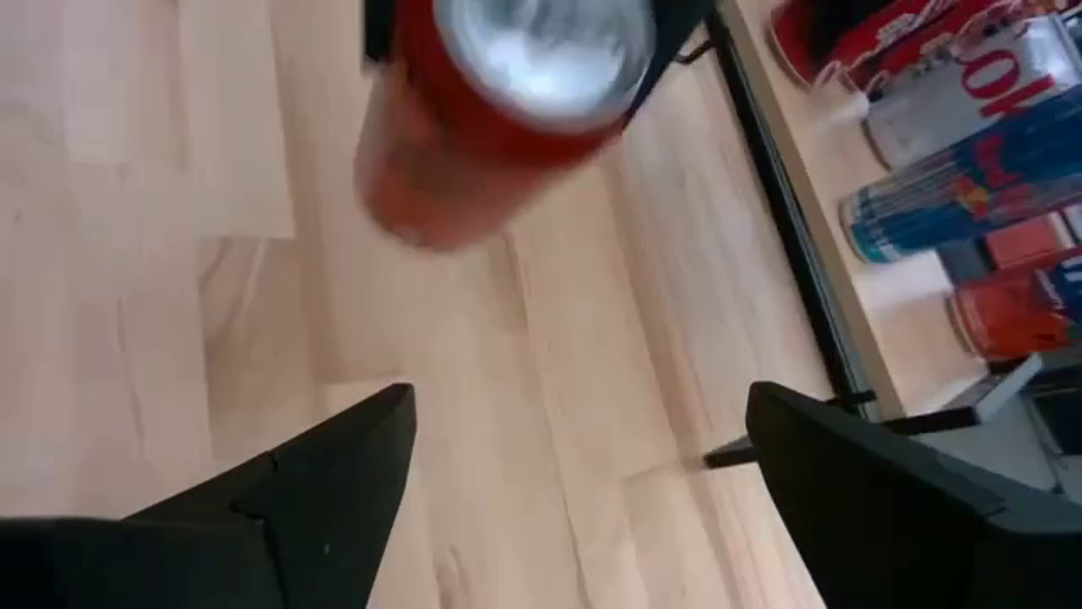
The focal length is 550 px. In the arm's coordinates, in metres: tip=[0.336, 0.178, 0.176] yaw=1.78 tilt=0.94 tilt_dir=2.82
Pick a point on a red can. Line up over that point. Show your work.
Red can: at (1016, 307)
Where the gripper would land: (326, 482)
Error right in the image ~ 0.415 m
Error up in the image ~ 0.128 m
Image right, in the arm's axes = (cos(yaw), sin(yaw)) = (cos(1.78), sin(1.78)) = (-0.208, 0.978)
Image up, in the arm's axes = (-sin(yaw), cos(yaw)) = (-0.978, -0.208)
Move = error right * image right + error up * image up = 0.415 * (-0.208, 0.978) + 0.128 * (-0.978, -0.208) = (-0.212, 0.379) m
Goal = tip + move = (0.336, 0.178) + (-0.212, 0.379) = (0.124, 0.557) m
Length of the move = sqrt((-0.212)**2 + 0.379**2) = 0.434 m
Lined up before the move (within 0.02 m)? 0.434 >= 0.02, so no
